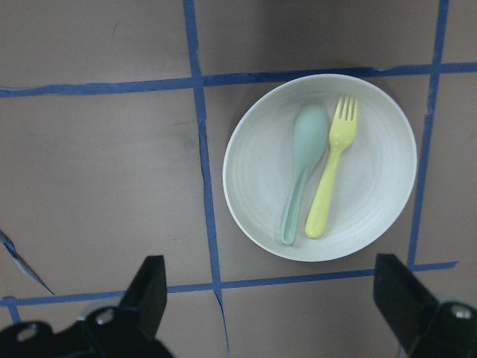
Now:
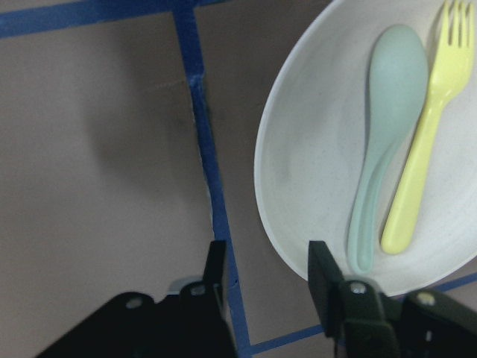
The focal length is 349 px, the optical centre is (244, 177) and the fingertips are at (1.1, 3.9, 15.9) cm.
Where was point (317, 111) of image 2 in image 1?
[265, 144]
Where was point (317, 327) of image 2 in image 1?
[267, 280]
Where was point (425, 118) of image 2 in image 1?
[330, 157]
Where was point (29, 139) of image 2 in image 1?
[118, 140]
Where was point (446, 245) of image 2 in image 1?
[348, 238]
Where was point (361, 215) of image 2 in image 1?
[289, 208]
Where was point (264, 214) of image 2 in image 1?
[228, 196]
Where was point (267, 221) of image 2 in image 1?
[230, 201]
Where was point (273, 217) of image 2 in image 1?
[236, 201]
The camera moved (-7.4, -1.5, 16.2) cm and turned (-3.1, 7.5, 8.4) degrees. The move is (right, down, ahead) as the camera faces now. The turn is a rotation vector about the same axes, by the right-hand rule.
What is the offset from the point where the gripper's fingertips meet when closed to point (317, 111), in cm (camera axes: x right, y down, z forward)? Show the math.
Match in image 1: (265, 144)
Lens distortion: small
Without the rotation = (265, 144) rotated by (3.1, -7.5, -8.4) degrees = (213, 125)
Disparity in x = 213 - 317 = -104 px
Pixels from centre = 213 - 244 = -31 px
Depth = (focal length * move right - pixels from centre * move ahead) / disparity = (349 * (-7.4) - (-31) * 16.2) / (-104) = (-2582.6 - (-502.2)) / (-104) = -2080.4 / (-104) = 20.0 cm
Right of the camera = (x - centre x) * depth / focal length = (317 - 244) * 20.0 / 349 = 4.2 cm
Down from the camera = (y - centre y) * depth / focal length = (111 - 177) * 20.0 / 349 = -3.8 cm
Offset = (right, down, depth) - fingertips = (4.2, -3.8, 20.0) - (1.1, 3.9, 15.9) = (3.1, -7.7, 4.1) cm
Between the fingers? no
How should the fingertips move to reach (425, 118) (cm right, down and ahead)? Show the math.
Match in image 1: (330, 157)
Lens distortion: small
Without the rotation = (330, 157) rotated by (3.1, -7.5, -8.4) degrees = (278, 130)
Disparity in x = 278 - 425 = -147 px
Pixels from centre = 278 - 244 = 34 px
Depth = (focal length * move right - pixels from centre * move ahead) / disparity = (349 * (-7.4) - 34 * 16.2) / (-147) = (-2582.6 - 550.8) / (-147) = -3133.4 / (-147) = 21.3 cm
Right of the camera = (x - centre x) * depth / focal length = (425 - 244) * 21.3 / 349 = 11.0 cm
Down from the camera = (y - centre y) * depth / focal length = (118 - 177) * 21.3 / 349 = -3.6 cm
Offset = (right, down, depth) - fingertips = (11.0, -3.6, 21.3) - (1.1, 3.9, 15.9) = (9.9, -7.5, 5.4) cm
Between the fingers? no
